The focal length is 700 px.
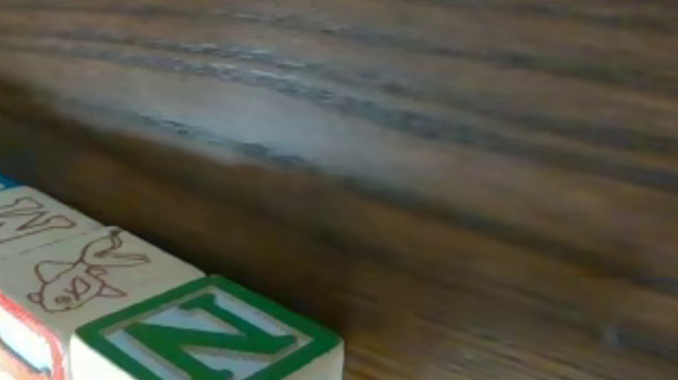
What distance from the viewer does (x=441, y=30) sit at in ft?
0.31

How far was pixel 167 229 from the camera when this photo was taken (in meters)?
0.13

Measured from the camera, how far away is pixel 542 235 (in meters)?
0.09

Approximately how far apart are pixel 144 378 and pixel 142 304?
0.81 inches

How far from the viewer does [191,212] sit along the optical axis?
0.418ft

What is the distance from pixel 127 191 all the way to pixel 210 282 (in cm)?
3.2

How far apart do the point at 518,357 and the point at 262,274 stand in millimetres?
46

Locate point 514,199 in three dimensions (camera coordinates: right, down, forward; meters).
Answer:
(0.023, 0.001, 0.093)

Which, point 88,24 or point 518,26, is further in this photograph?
point 88,24

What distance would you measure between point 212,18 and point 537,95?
0.05m

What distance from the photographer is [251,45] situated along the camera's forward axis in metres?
0.11

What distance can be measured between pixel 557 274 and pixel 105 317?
66 mm

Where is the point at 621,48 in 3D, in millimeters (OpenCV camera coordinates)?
(31, -16, 83)

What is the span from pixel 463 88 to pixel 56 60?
8.7cm

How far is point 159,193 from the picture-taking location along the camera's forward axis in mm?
131

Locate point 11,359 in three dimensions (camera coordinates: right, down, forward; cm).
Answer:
(-5.6, 2.9, 11.1)

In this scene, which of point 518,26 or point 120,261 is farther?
point 120,261

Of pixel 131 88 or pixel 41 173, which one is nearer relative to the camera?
pixel 131 88

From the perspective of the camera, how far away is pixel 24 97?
0.15 m

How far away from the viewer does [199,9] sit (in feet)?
0.38

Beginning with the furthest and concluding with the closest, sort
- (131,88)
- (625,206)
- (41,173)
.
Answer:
1. (41,173)
2. (131,88)
3. (625,206)

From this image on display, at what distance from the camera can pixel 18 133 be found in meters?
0.15

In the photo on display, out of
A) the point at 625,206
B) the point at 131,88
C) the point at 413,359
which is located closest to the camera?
the point at 625,206
